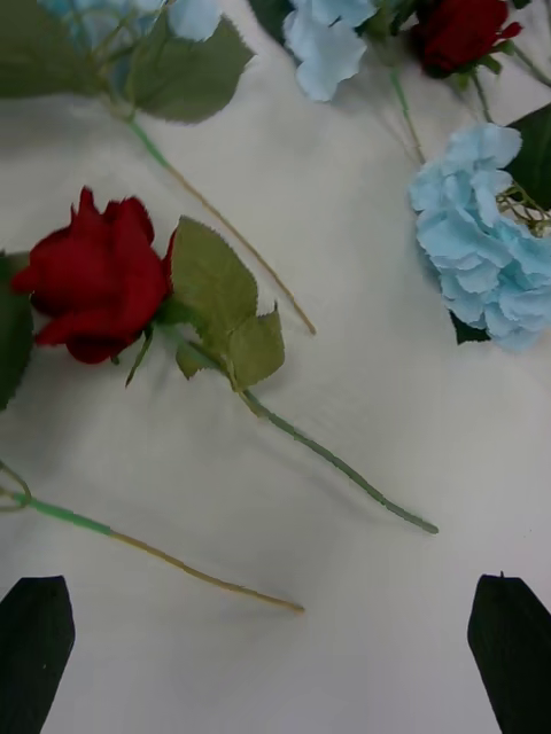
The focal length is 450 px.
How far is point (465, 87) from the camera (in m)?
0.421
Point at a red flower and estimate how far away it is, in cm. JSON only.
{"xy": [99, 275], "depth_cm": 20.6}
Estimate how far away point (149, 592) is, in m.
0.242
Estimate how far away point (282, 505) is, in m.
0.282
